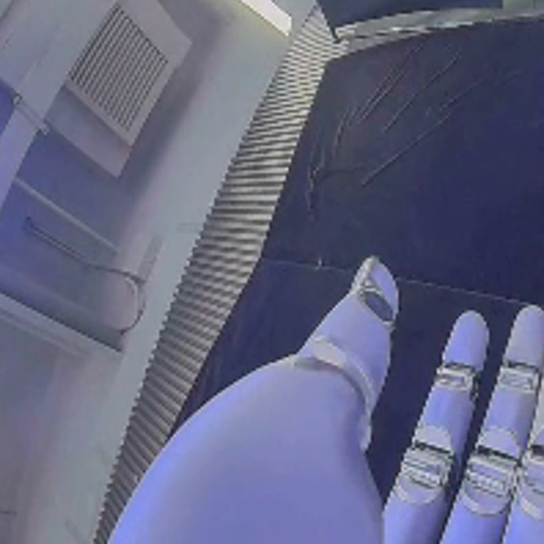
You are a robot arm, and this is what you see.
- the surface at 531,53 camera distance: 82 centimeters
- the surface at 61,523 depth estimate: 156 centimeters
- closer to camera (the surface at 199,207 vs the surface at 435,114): the surface at 435,114
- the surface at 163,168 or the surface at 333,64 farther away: the surface at 163,168
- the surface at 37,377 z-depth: 173 centimeters
